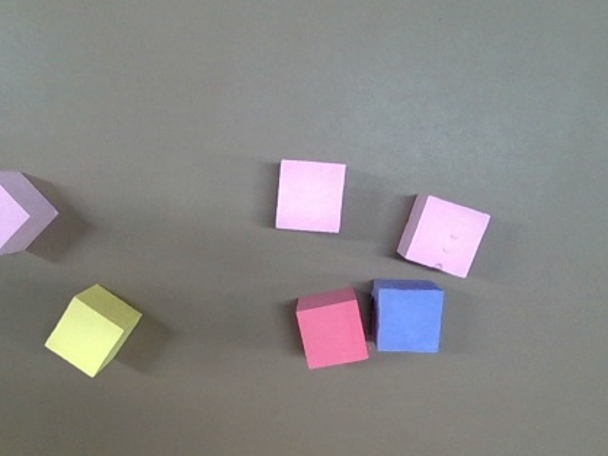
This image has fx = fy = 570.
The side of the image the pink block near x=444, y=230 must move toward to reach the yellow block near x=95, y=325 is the left.
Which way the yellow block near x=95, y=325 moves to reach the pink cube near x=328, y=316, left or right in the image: right.
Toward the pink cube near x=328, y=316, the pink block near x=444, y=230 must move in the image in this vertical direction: down.
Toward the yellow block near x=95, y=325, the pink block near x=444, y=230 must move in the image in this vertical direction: down.
